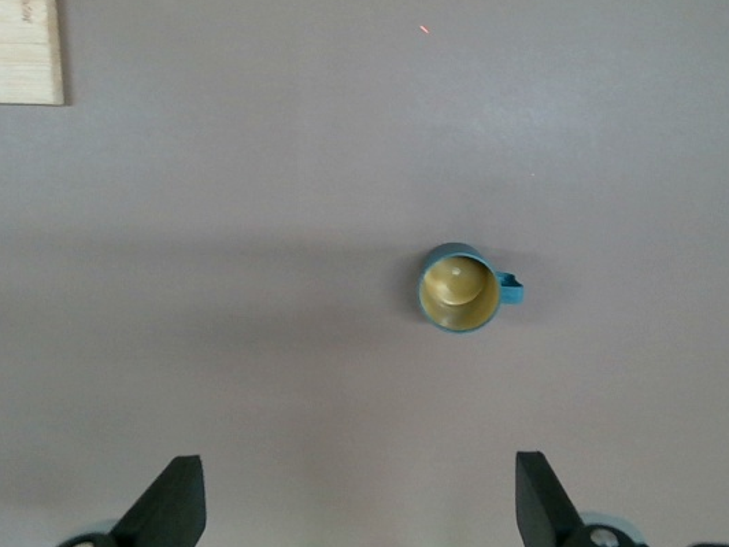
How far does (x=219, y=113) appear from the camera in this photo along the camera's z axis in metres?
0.61

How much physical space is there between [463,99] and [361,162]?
0.430ft

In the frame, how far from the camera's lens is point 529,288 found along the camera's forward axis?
1.954 feet

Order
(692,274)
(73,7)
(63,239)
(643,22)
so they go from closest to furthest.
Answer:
(643,22)
(692,274)
(73,7)
(63,239)

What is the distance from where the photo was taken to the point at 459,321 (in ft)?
1.83

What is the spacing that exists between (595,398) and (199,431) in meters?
0.49

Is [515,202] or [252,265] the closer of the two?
[515,202]

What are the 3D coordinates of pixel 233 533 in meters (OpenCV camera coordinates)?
(-0.173, 0.347, 0.715)

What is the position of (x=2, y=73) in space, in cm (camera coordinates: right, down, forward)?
(-41.6, -23.0, 62.7)

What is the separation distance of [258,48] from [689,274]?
539 mm

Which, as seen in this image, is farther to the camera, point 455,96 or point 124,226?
point 124,226

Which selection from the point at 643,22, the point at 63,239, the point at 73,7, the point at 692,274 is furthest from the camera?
the point at 63,239

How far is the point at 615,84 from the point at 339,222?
1.094 ft

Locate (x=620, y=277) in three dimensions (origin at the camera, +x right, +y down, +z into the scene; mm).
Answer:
(287, 5, 579)

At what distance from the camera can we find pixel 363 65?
1.881ft

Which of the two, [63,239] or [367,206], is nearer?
[367,206]

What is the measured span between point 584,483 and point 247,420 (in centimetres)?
42.5

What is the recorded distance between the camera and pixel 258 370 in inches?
26.09

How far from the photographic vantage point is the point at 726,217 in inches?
21.60

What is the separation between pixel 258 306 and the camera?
0.65m

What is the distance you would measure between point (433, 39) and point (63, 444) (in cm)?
69.2

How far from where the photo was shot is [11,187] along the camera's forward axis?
2.166 feet

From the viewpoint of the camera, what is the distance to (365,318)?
2.068ft
